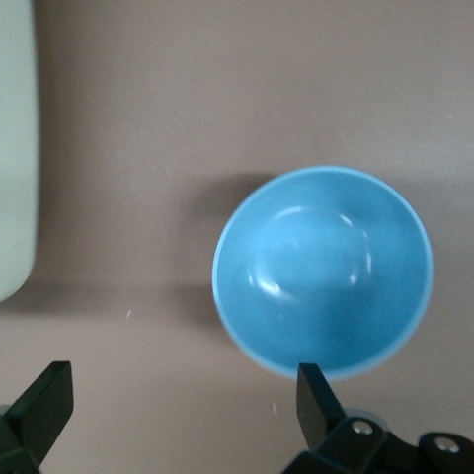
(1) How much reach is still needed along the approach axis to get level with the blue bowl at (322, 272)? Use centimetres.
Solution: 11.4 centimetres
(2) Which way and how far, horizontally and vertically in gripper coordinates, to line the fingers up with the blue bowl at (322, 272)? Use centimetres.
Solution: 9.2 centimetres to the right; 3.0 centimetres up
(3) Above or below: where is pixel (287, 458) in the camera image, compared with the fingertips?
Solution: Below
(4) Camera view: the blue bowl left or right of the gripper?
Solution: Right
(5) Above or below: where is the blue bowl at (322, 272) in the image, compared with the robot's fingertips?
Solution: Above
